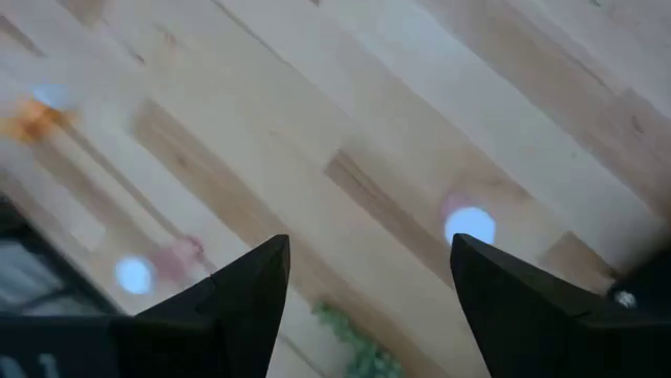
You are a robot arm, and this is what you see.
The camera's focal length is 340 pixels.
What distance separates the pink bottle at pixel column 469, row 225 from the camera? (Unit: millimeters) around 252 mm
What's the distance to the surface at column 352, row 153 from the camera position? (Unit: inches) around 10.3 in
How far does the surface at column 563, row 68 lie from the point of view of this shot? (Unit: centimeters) around 22.2 cm
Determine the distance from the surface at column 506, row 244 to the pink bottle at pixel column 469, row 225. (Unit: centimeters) around 3.0 cm
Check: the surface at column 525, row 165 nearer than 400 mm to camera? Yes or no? yes
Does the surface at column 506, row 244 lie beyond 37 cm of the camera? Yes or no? no
